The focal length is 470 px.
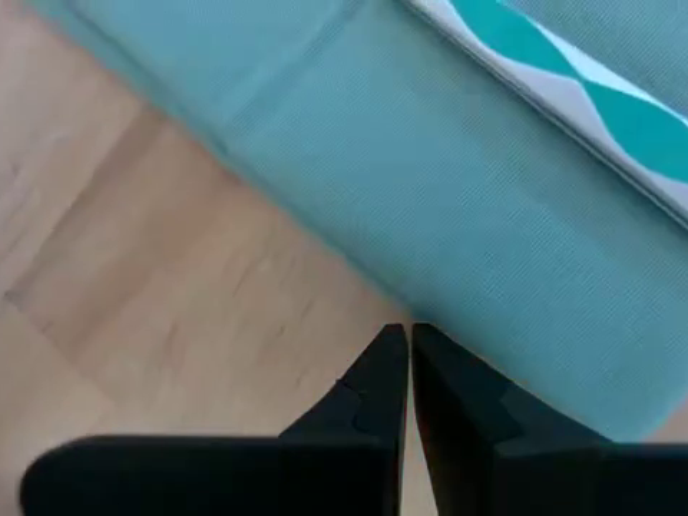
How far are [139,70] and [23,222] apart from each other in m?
0.056

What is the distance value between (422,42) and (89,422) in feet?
0.448

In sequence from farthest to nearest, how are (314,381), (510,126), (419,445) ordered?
(314,381) > (510,126) > (419,445)

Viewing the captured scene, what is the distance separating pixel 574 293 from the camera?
0.331 ft

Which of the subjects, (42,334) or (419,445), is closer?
(419,445)

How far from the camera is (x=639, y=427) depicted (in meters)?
0.101

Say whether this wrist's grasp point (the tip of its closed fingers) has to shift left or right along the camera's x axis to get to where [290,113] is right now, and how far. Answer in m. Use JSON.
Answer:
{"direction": "left", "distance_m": 0.025}

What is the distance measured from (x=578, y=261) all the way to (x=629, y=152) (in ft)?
0.080

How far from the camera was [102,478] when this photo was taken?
0.034m

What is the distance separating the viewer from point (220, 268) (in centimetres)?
12.4

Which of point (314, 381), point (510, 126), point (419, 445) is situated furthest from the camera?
point (314, 381)

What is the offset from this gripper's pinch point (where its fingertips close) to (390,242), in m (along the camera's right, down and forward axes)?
(-0.001, -0.024, 0.000)

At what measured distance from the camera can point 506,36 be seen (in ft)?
0.310

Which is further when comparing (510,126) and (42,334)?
(42,334)

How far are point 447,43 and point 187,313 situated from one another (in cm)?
9.4

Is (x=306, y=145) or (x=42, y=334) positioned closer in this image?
(x=306, y=145)

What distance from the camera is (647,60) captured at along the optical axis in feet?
0.314

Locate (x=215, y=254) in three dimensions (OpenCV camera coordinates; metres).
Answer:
(-0.034, -0.001, 0.124)

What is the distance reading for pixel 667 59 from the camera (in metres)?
0.095

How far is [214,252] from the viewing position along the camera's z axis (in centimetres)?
12.4

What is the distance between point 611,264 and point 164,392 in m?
0.118

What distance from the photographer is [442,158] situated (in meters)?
0.105

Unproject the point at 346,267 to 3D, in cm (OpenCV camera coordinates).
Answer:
(0.1, 0.2, 11.8)

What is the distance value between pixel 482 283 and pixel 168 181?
8.5 centimetres

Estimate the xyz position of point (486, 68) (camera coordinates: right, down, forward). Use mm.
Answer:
(31, -41, 101)

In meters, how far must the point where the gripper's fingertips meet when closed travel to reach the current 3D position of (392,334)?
0.016

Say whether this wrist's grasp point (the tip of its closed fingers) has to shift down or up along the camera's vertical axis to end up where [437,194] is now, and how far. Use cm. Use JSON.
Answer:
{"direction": "up", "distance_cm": 3.5}
